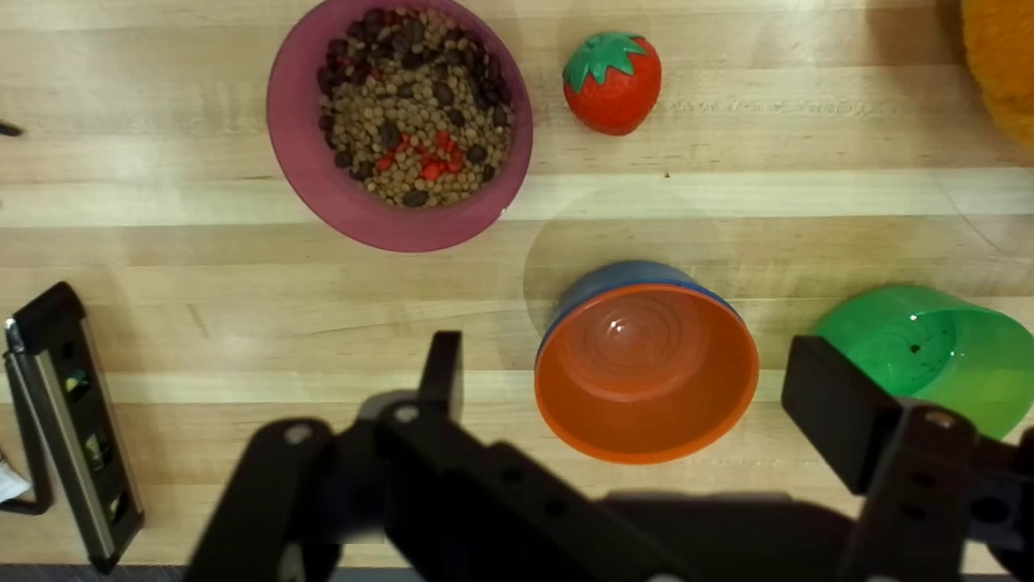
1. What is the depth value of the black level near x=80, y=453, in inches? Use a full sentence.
From the viewpoint of this photo, the black level near x=80, y=453 is 15.2 inches away.
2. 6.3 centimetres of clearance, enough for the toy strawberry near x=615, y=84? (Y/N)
Y
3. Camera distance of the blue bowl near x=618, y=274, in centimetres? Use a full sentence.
The distance between the lens and the blue bowl near x=618, y=274 is 31.9 centimetres.
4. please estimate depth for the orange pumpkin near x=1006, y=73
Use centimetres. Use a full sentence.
The z-distance from the camera to the orange pumpkin near x=1006, y=73 is 24.2 centimetres.
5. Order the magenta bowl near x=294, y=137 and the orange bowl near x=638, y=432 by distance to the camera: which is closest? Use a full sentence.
Of the magenta bowl near x=294, y=137 and the orange bowl near x=638, y=432, the lower depth value goes to the magenta bowl.
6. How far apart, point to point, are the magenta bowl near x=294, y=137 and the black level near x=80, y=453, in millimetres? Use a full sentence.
The distance of the magenta bowl near x=294, y=137 from the black level near x=80, y=453 is about 273 millimetres.
